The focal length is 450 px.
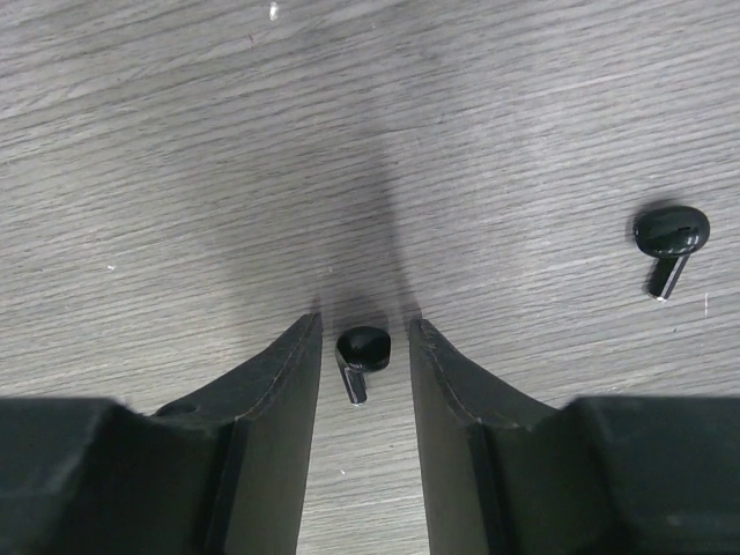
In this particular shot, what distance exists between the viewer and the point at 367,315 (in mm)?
150

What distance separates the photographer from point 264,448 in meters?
0.077

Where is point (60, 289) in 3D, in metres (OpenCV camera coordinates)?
(-0.102, 0.004, 0.147)

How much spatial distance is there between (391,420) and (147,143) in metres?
0.122

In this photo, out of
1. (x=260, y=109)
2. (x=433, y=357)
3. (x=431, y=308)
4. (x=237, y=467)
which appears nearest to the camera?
(x=237, y=467)

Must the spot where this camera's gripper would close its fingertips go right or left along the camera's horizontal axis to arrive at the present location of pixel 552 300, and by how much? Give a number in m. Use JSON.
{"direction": "right", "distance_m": 0.062}

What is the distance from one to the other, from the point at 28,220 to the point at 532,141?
0.153 meters

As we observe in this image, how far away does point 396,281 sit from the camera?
5.74 inches

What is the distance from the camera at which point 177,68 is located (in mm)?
122

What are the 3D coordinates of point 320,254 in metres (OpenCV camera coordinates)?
(-0.016, -0.007, 0.142)

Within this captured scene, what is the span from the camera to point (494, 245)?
141mm

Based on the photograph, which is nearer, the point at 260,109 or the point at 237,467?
the point at 237,467

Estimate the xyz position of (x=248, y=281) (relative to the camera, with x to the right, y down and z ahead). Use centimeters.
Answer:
(-4.0, 0.2, 14.6)

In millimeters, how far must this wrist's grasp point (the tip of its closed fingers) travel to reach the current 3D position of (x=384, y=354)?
11

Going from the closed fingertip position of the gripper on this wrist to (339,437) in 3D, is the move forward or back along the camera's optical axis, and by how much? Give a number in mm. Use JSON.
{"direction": "forward", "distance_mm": 20}

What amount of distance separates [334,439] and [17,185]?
0.132 m

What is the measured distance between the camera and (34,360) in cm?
15.6

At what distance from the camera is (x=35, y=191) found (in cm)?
13.4

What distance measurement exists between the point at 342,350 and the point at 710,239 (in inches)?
4.78

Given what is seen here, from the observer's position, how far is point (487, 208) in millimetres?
137

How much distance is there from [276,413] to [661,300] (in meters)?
0.125

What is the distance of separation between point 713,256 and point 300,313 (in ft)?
0.440

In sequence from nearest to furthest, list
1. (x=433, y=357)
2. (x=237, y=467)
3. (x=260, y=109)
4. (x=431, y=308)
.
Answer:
(x=237, y=467)
(x=433, y=357)
(x=260, y=109)
(x=431, y=308)

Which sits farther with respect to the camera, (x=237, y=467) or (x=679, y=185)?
(x=679, y=185)

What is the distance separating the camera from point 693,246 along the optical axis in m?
0.128

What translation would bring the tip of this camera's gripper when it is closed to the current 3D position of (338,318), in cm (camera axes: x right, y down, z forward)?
(-0.8, -0.4, 0.1)

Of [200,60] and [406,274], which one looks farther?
[406,274]
